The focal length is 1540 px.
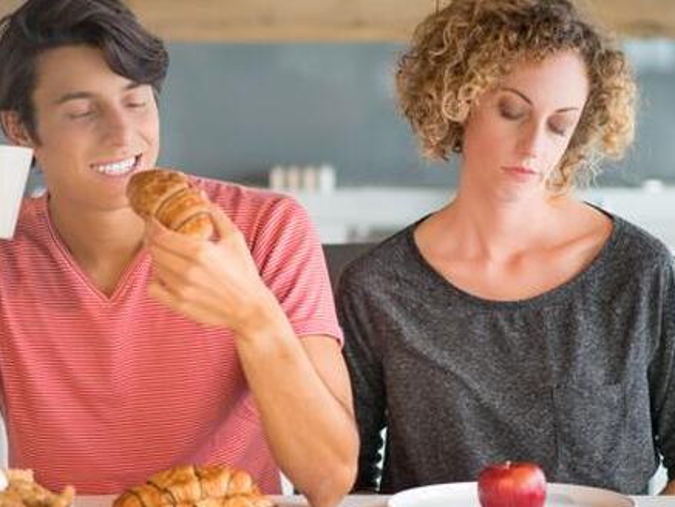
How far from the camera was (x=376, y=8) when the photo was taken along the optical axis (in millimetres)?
4033

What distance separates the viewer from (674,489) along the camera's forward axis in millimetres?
1829

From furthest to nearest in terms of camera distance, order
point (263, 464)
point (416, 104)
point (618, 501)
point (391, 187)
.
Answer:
point (391, 187)
point (416, 104)
point (263, 464)
point (618, 501)

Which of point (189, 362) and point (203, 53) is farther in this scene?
point (203, 53)

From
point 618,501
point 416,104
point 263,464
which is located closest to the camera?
point 618,501

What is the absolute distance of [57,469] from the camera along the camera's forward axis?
1.69 metres

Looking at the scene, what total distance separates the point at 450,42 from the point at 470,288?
324 millimetres

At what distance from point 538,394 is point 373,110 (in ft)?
7.55

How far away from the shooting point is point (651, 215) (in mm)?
3745

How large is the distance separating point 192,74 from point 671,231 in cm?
132

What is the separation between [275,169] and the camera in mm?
3962

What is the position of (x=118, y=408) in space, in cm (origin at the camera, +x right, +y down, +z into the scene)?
(-24, 17, 167)

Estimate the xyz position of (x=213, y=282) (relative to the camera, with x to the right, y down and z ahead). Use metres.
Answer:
(-0.11, 0.03, 1.38)

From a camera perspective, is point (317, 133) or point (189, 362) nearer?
point (189, 362)

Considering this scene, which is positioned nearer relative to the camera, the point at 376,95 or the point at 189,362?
the point at 189,362

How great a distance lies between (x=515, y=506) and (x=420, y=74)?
0.83 m

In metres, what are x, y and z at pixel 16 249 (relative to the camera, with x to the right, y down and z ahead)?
(-0.36, 0.00, 1.73)

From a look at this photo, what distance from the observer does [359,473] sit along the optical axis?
192 centimetres

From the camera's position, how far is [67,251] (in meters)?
1.72

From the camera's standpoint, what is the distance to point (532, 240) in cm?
195

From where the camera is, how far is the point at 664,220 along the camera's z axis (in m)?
3.74

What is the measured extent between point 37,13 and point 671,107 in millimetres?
2759

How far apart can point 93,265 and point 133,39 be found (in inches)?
10.0
